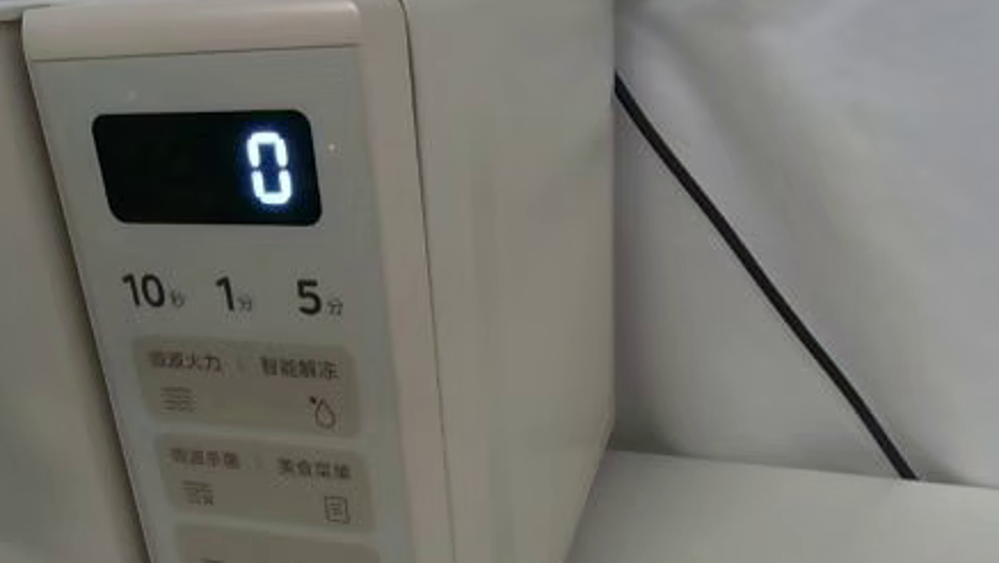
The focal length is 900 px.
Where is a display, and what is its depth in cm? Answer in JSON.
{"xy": [177, 165], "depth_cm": 19.3}
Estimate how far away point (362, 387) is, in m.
0.20
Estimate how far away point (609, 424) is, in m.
0.50
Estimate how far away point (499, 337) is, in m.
0.27
